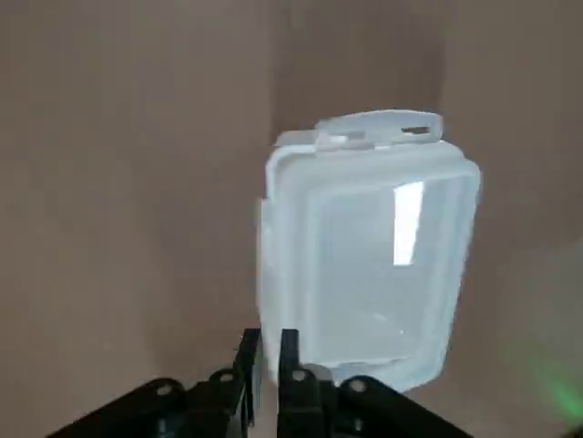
find the forward offset of the lid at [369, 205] from the fingertips along the approach axis
Report lengths in inches. Digits only. 6.9
how to center the jaws on the lid? left or right, up or down, how much
Report lengths in inches. Digits only. Positive means left and down. (-3.1, -1.9)
